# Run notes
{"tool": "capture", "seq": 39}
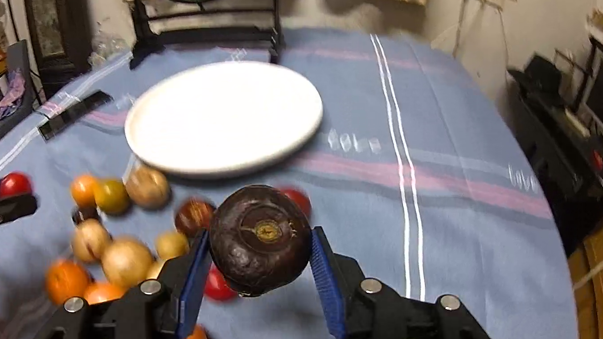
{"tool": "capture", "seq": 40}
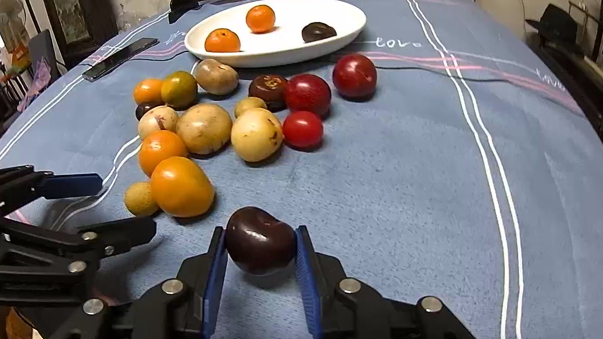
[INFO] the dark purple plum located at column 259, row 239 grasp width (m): 0.030
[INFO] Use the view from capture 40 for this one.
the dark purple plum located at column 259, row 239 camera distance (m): 0.102
